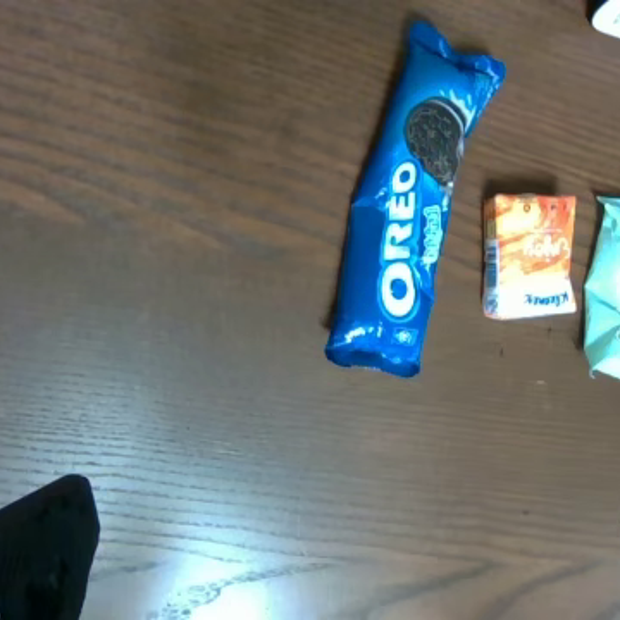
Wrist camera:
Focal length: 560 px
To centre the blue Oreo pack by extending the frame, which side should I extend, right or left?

right

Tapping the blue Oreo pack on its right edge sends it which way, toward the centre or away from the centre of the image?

toward the centre

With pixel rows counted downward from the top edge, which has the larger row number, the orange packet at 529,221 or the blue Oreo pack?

the orange packet

